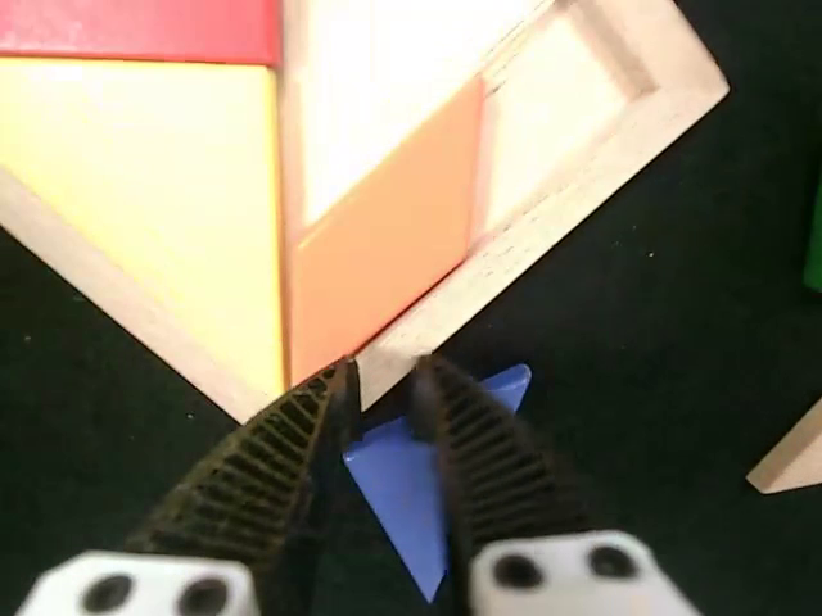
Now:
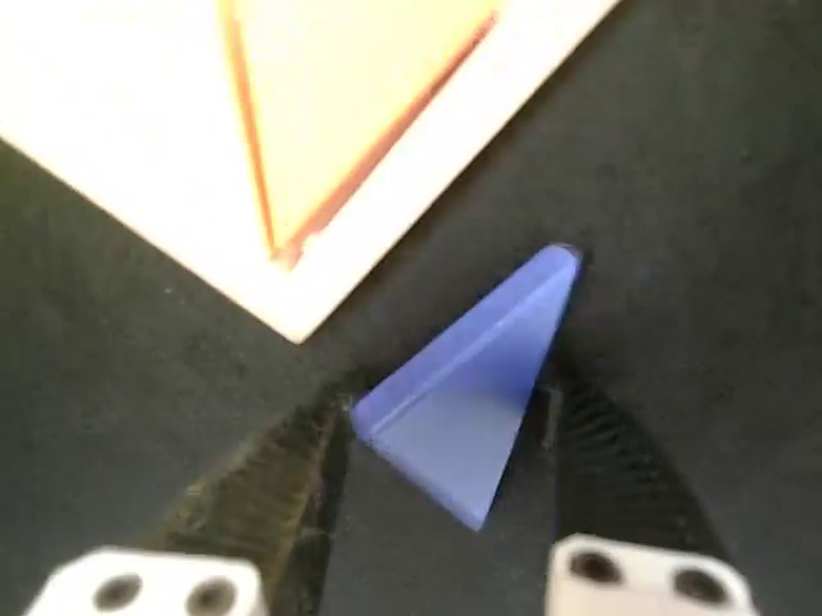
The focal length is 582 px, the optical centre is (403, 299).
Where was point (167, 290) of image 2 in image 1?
[190, 416]
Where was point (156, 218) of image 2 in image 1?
[200, 366]
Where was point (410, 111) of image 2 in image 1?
[398, 308]
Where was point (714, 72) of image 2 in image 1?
[595, 297]
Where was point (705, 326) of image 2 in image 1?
[596, 466]
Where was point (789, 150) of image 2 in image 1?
[646, 348]
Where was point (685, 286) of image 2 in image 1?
[581, 436]
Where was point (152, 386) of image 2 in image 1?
[159, 498]
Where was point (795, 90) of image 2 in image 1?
[647, 311]
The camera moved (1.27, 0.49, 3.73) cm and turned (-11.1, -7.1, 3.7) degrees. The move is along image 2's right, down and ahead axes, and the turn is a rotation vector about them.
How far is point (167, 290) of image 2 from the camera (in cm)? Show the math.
Match in image 1: (190, 416)
Lens distortion: small
Corrected for the turn = (190, 416) rotated by (11.1, 7.1, -3.7) degrees = (276, 310)
Parallax in x = 276 - 167 = 109 px
Pixels from centre = 276 - 403 = -127 px
Depth = (focal length × move right - pixels from centre × move ahead) / parallax = (582 × 1.27 - (-127) × 3.73) / 109 = (739.14 - (-473.71)) / 109 = 1212.85 / 109 = 11.1 cm
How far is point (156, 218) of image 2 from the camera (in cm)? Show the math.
Match in image 1: (200, 366)
Lens distortion: small
Corrected for the turn = (200, 366) rotated by (11.1, 7.1, -3.7) degrees = (280, 263)
Parallax in x = 280 - 156 = 124 px
Pixels from centre = 280 - 403 = -123 px
Depth = (focal length × move right - pixels from centre × move ahead) / parallax = (582 × 1.27 - (-123) × 3.73) / 124 = (739.14 - (-458.79)) / 124 = 1197.93 / 124 = 9.7 cm
